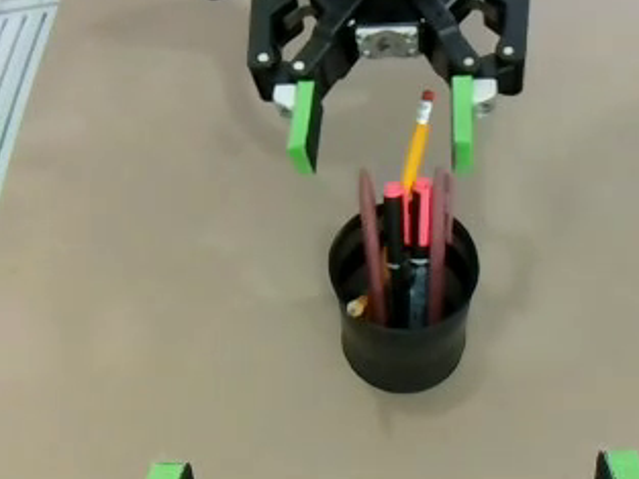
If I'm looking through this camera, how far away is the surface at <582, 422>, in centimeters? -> About 44.0 cm
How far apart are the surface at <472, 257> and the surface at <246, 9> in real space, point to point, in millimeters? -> About 379 mm
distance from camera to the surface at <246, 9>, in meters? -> About 0.672 m
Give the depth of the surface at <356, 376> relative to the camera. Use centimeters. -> About 47.5 cm
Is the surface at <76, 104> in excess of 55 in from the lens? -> No
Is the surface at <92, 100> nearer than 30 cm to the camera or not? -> No
